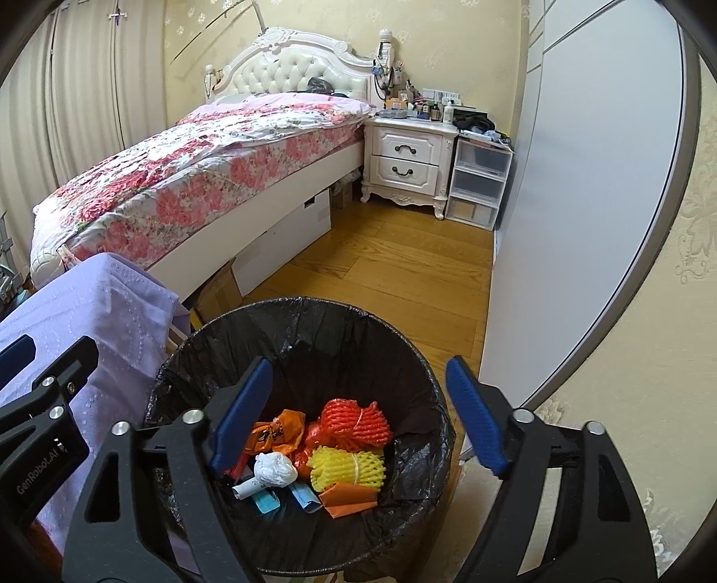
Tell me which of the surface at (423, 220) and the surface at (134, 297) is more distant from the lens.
surface at (423, 220)
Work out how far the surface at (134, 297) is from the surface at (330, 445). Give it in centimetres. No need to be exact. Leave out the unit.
30
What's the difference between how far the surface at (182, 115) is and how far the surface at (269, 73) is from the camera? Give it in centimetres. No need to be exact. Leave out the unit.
57
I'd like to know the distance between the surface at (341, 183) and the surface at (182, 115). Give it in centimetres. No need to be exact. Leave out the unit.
247
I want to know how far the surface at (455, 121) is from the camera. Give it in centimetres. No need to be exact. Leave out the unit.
131
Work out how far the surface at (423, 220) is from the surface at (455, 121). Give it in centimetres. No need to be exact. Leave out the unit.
64
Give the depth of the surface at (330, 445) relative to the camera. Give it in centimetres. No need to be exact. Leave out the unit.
26
